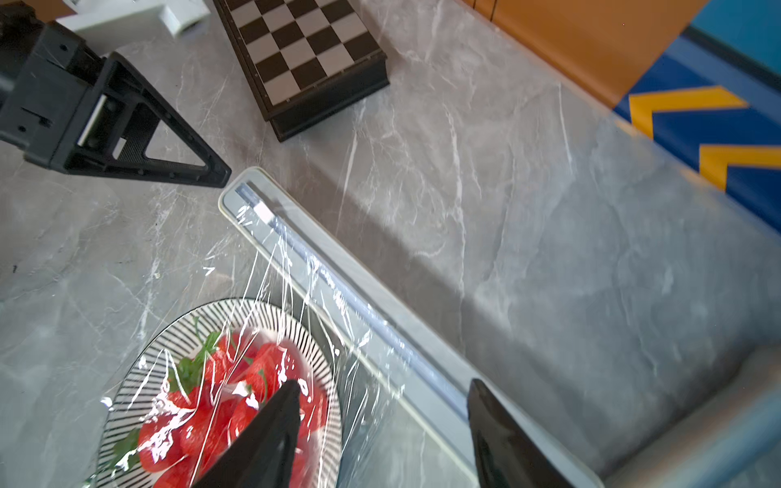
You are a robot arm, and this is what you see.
### Trimming one side off the image so that the part of the plate at pixel (175, 344) is cut out, which side goes, the left or right?
left

### Starting from the centre of the picture, which direction leads toward the plate at pixel (175, 344), right or left?
left

